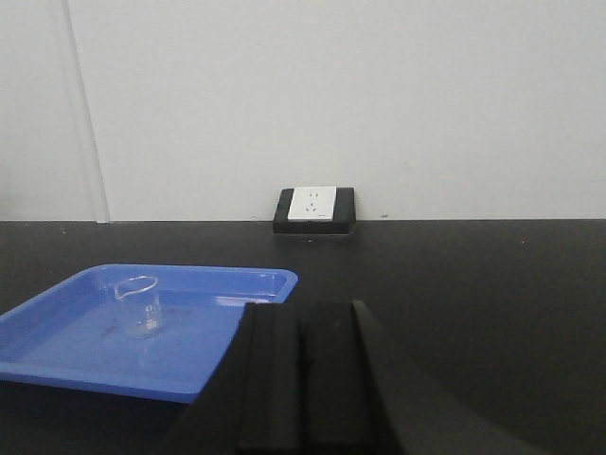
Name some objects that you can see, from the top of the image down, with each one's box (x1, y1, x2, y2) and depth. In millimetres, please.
black power outlet box: [273, 188, 356, 234], 849 mm
blue tray: [0, 264, 297, 403], 565 mm
clear glass beaker: [115, 276, 162, 338], 523 mm

